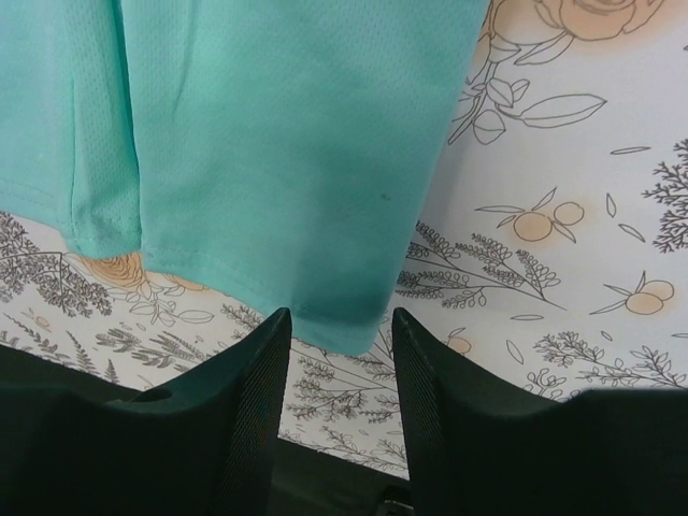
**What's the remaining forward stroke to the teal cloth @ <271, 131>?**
It's 3.3 centimeters.

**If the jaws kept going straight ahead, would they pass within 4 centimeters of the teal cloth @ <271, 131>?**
no

